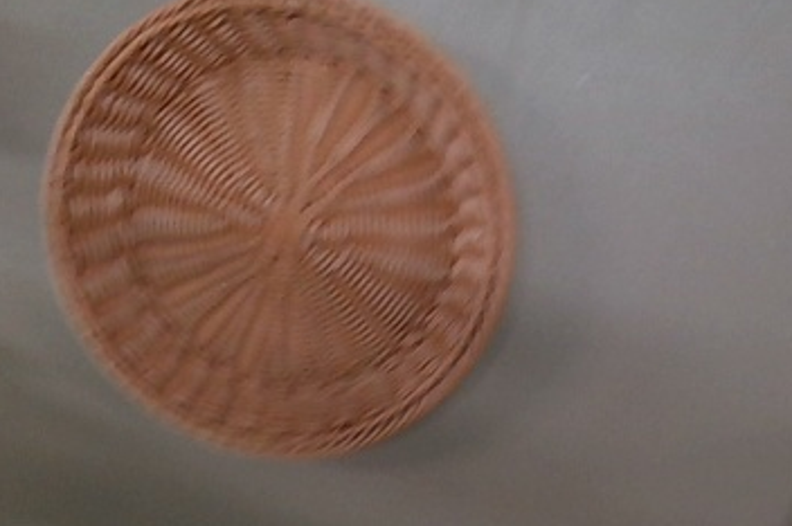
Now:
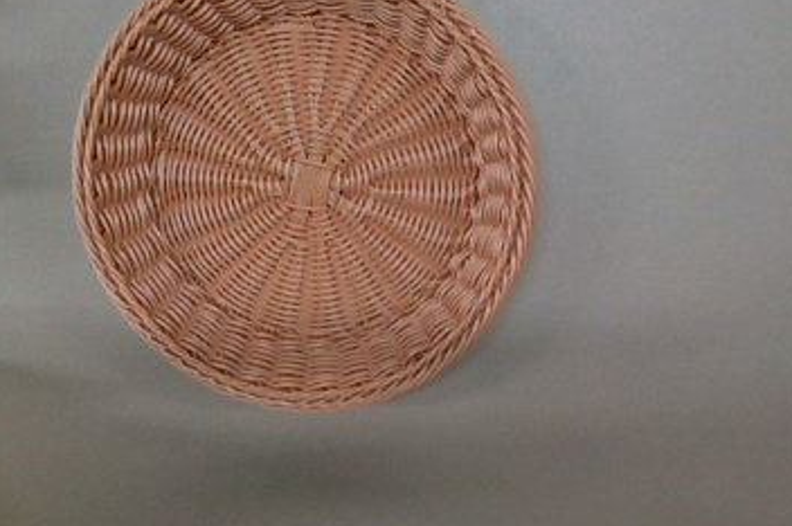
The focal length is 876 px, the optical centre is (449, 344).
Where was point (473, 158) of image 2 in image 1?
[452, 246]
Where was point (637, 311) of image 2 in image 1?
[579, 434]
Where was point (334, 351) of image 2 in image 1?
[265, 395]
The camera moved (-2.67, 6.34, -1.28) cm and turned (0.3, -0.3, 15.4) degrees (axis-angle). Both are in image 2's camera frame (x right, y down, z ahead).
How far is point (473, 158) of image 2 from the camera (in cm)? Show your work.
Match in image 1: (452, 246)
Lens distortion: small
Without the rotation = (452, 246) rotated by (-0.3, 0.3, -15.4) degrees = (431, 253)
Parallax in y = 253 - 158 = 95 px
Pixels from centre = 253 - 344 = -91 px
Depth = (focal length * move down - pixels from centre * move ahead) / parallax = (876 * 6.34 - (-91) * (-1.28)) / 95 = (5553.84 - 116.48) / 95 = 5437.36 / 95 = 57.2 cm
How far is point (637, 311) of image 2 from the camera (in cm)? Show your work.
Match in image 1: (579, 434)
Lens distortion: small
Without the rotation = (579, 434) rotated by (-0.3, 0.3, -15.4) degrees = (604, 400)
Parallax in y = 400 - 311 = 89 px
Pixels from centre = 400 - 344 = 56 px
Depth = (focal length * move down - pixels from centre * move ahead) / parallax = (876 * 6.34 - 56 * (-1.28)) / 89 = (5553.84 - (-71.68)) / 89 = 5625.52 / 89 = 63.2 cm
